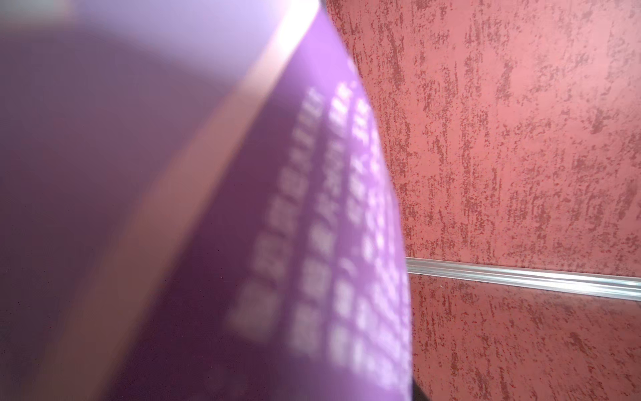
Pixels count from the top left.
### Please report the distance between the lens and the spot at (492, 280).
about 614 mm

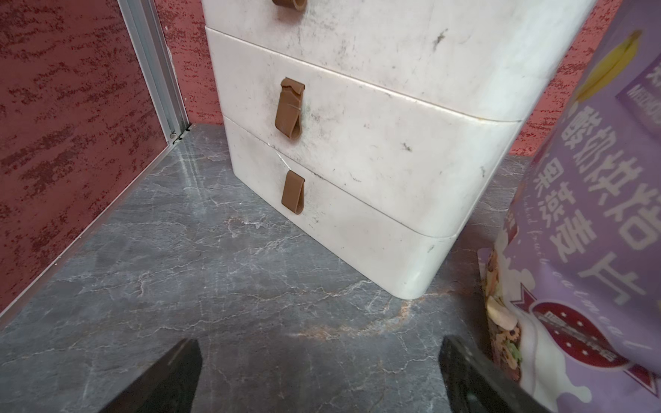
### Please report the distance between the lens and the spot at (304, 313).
about 205 mm

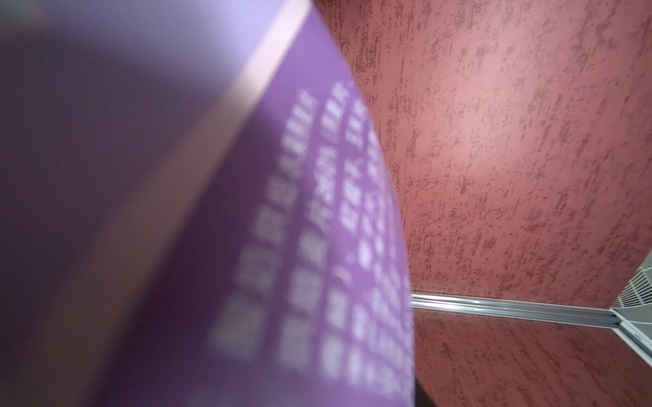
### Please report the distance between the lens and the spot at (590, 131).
about 503 mm

